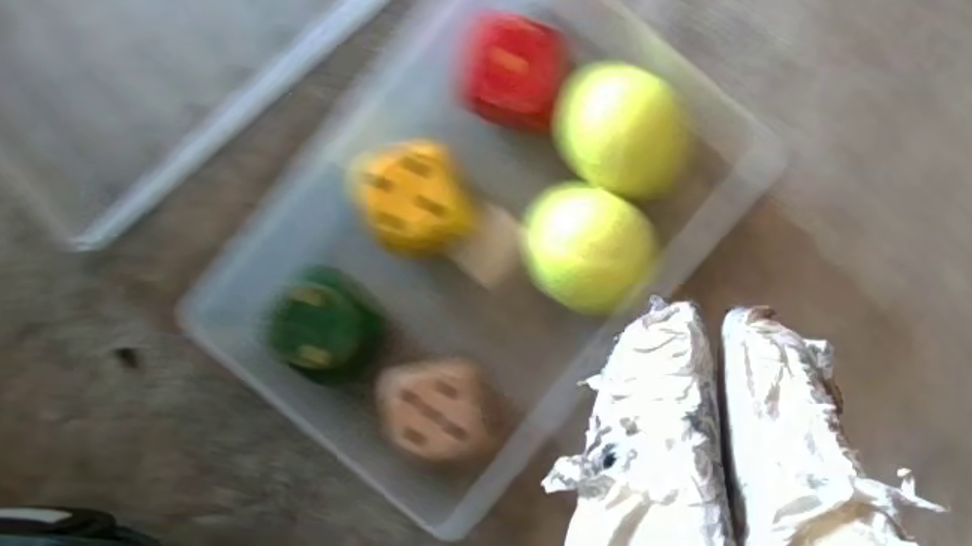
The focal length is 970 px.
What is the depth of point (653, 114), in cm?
51.4
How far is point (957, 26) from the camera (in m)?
0.562
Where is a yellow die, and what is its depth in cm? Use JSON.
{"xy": [408, 192], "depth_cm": 51.9}
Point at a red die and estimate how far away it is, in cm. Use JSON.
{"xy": [514, 50], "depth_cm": 51.8}
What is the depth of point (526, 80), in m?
0.520
